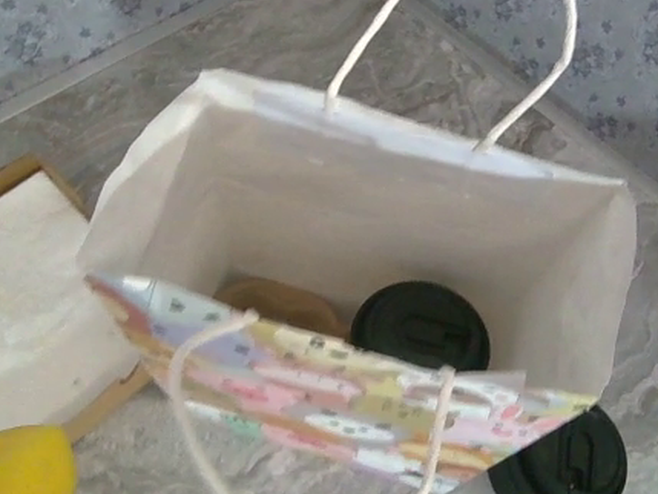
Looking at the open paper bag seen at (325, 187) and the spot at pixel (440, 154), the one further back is the open paper bag seen at (325, 187).
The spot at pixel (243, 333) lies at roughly 24 cm from the camera.
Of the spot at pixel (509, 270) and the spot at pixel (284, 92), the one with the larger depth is the spot at pixel (509, 270).
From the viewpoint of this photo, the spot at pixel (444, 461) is 36 cm away.
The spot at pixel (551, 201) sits 29 cm from the camera.
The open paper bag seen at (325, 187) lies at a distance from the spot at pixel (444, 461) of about 18 cm.
